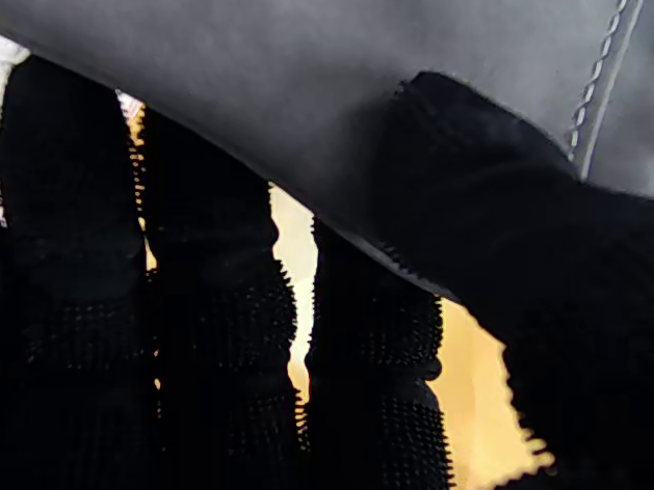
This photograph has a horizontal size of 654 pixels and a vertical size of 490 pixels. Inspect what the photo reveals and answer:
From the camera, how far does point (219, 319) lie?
0.098 metres

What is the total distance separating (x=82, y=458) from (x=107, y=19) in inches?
2.86

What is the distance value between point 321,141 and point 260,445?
0.181 feet

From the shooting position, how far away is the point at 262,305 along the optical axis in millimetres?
101

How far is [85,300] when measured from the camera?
8.8cm

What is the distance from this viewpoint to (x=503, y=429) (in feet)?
1.834

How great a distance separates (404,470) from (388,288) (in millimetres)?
31

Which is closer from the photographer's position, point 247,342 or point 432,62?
point 247,342

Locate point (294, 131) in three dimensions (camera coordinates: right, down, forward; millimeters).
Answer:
(-6, -21, 106)

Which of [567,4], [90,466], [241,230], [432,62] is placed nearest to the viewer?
[90,466]

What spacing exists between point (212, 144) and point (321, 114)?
2.2cm

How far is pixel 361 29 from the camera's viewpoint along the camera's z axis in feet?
0.380

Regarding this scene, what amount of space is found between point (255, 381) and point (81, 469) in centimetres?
3.2

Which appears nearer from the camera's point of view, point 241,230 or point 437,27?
point 241,230

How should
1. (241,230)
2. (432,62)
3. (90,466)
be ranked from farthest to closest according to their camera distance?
1. (432,62)
2. (241,230)
3. (90,466)

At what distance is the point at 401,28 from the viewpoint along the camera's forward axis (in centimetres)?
12.1

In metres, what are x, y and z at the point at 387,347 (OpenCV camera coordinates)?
(0.010, 0.019, 0.107)

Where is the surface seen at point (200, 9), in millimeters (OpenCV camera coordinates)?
(-23, -43, 100)

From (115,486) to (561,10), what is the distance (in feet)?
0.468

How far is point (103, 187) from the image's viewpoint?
3.56 inches

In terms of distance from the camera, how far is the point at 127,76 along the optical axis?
9.5 centimetres

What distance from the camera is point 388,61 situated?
0.118 metres

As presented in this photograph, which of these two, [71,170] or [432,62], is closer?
[71,170]
